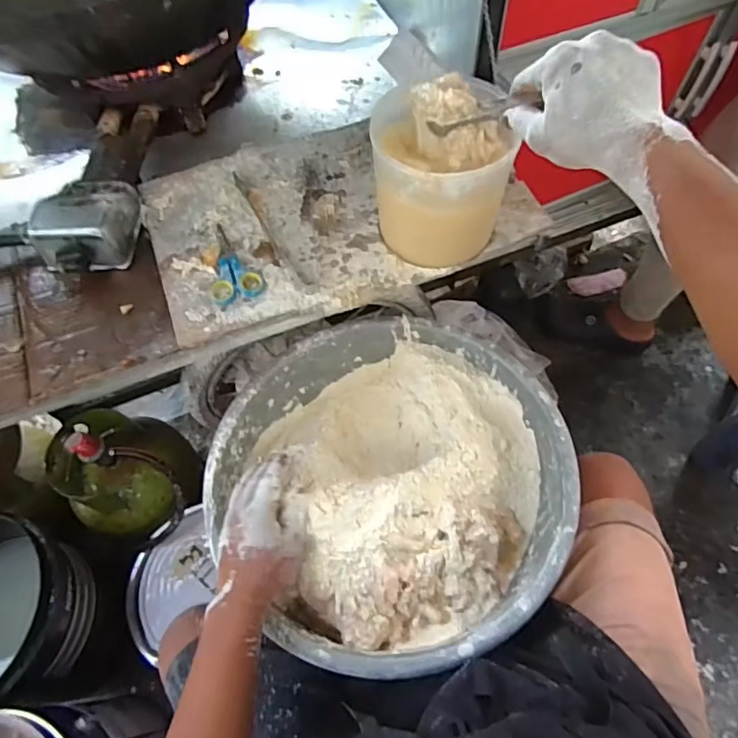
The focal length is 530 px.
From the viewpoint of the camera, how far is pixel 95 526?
1058 millimetres

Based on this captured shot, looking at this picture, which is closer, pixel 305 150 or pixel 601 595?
pixel 601 595

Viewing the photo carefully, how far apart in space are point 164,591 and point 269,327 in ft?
2.305

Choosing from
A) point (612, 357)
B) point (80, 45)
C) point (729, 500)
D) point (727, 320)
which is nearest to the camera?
point (727, 320)

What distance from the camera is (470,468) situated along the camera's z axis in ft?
2.101

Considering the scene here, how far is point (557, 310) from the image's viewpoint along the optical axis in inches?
52.57

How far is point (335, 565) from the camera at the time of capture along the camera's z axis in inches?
22.41

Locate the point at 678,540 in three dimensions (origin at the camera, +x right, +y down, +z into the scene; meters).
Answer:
(0.655, 0.364, 1.114)

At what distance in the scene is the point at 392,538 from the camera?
57.0cm

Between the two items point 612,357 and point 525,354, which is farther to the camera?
point 612,357

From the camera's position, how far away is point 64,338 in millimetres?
629

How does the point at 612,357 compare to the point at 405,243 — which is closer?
the point at 405,243

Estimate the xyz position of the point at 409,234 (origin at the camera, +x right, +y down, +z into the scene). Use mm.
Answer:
(47, -156, 609)

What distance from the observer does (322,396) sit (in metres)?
0.802

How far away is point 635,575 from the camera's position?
583 mm

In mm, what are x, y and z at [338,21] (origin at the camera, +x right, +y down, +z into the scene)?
(-52, -602, 913)

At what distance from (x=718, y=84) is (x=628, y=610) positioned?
909 mm

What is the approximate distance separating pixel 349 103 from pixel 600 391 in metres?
0.921

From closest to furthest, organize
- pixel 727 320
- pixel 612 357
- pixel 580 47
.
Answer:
pixel 727 320, pixel 580 47, pixel 612 357

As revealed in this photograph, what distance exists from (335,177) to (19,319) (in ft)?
1.430

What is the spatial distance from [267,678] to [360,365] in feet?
1.379

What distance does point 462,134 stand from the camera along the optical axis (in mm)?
532

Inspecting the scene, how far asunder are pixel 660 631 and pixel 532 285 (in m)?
0.956
